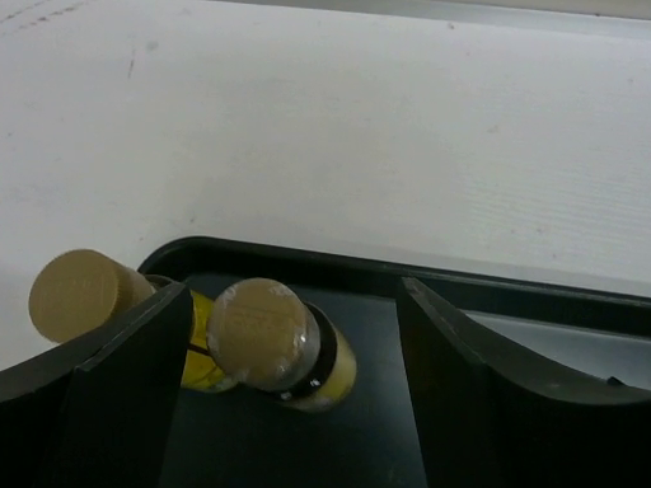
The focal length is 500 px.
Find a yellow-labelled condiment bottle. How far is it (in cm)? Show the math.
Position in the image: (272, 341)
Endpoints: (260, 389), (304, 304)
Size in the image = √((304 - 260)² + (389 - 304)²) = 96 px
Physical size ≈ 2.5 cm
Depth = focal length × physical size / size in the image = 500 × 2.5 / 96 = 13.0 cm
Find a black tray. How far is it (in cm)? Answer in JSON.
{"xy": [252, 461], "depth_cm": 26.2}
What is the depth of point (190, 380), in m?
0.213
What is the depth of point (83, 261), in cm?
14.5
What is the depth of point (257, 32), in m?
0.359
